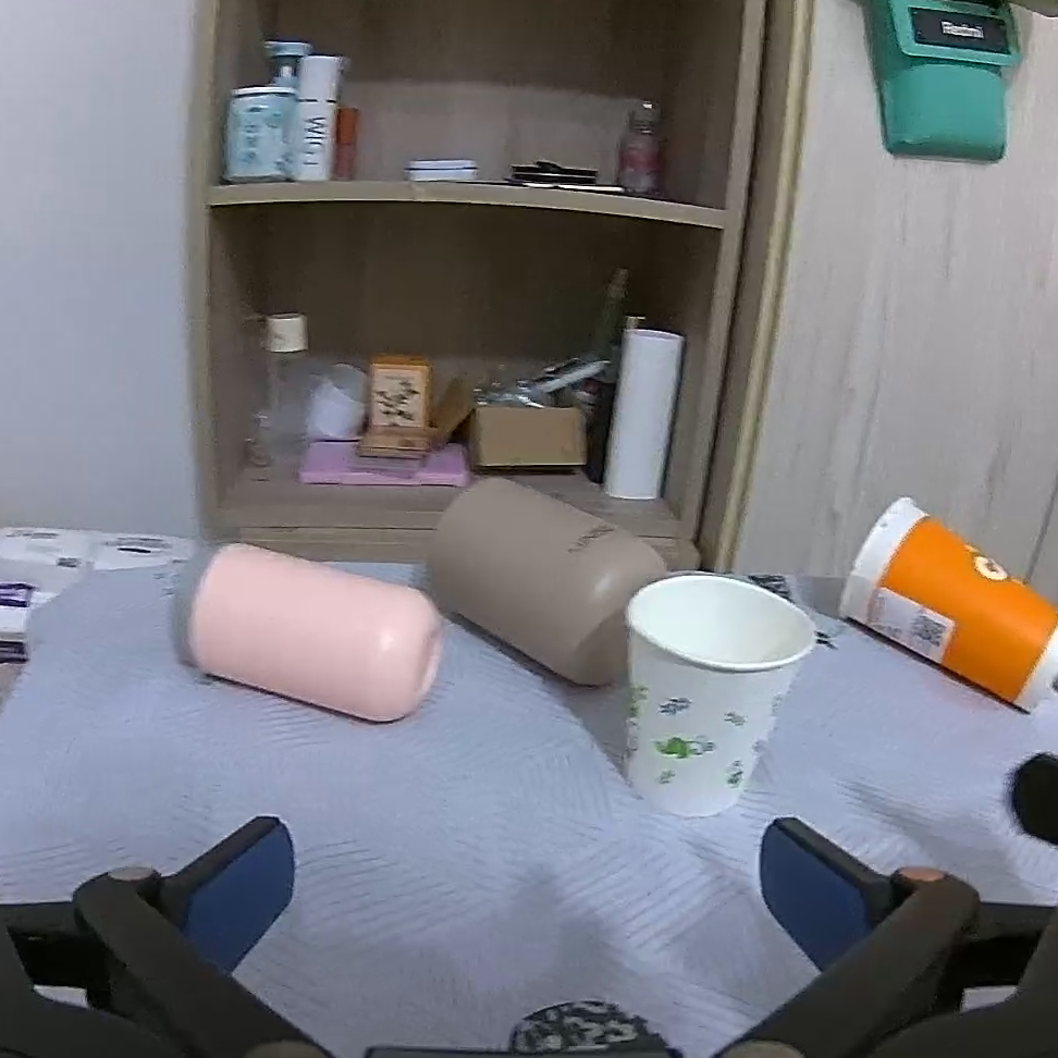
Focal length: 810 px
Question: How long is the white cup near column 680, row 720, measured along its longest visible side?
(A) 46.3 centimetres
(B) 100.1 centimetres
(C) 9.9 centimetres
(D) 21.4 centimetres
Answer: (C) 9.9 centimetres

Question: Farther one, the pink cup near column 311, row 631 or the orange cup near column 922, row 588?
(A) the pink cup
(B) the orange cup
Answer: (B) the orange cup

